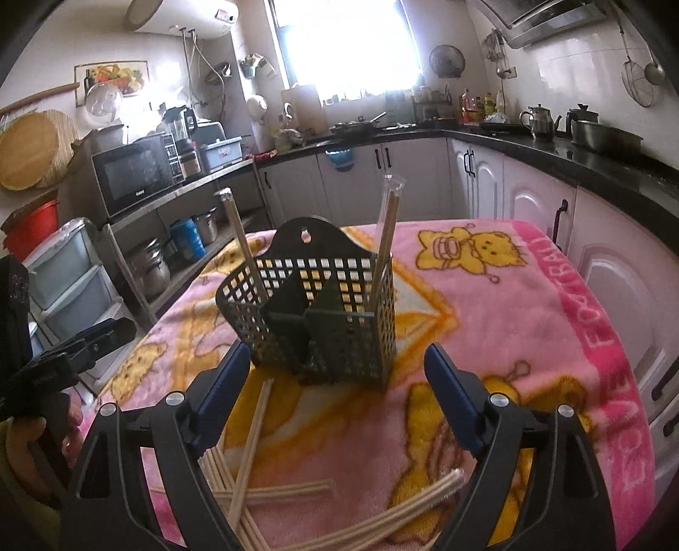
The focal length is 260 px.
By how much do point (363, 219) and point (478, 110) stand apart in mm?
1148

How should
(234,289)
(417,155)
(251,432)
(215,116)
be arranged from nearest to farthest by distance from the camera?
(251,432) → (234,289) → (417,155) → (215,116)

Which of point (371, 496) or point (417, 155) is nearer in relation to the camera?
point (371, 496)

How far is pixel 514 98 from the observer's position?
1.09 meters

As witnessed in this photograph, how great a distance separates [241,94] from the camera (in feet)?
5.04

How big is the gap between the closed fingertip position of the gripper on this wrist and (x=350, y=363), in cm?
12.4

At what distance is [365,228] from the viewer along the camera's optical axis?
60.7cm

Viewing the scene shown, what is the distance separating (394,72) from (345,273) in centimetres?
215.4

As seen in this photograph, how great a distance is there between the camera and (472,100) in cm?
125.9

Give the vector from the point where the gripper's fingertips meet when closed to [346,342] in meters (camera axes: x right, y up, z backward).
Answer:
(0.007, -0.020, -0.096)

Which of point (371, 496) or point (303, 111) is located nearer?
point (371, 496)

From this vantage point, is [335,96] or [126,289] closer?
[126,289]

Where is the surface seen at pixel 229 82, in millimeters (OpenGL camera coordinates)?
(-840, 1532, -1468)

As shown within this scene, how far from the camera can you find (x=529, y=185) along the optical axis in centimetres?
51.1

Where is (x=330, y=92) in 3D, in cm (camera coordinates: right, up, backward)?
(-5.7, 155.5, -176.3)

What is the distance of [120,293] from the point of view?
75.3 cm

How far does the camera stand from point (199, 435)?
63mm

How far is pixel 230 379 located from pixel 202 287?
51.6cm

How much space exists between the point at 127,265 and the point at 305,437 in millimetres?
975

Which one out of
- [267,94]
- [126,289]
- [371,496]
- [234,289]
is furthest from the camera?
[267,94]

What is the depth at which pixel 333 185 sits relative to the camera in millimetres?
1610

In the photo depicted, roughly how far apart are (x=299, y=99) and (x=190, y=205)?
47.81 inches

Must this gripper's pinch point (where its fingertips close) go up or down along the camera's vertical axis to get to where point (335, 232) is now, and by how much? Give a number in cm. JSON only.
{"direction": "up", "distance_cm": 8.1}

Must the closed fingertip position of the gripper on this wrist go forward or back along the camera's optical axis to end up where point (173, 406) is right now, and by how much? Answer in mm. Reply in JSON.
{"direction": "back", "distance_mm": 64}

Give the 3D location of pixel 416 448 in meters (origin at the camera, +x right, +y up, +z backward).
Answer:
(0.071, -0.150, -0.187)

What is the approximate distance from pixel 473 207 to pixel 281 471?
4.227ft

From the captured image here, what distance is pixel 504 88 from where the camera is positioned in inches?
45.29
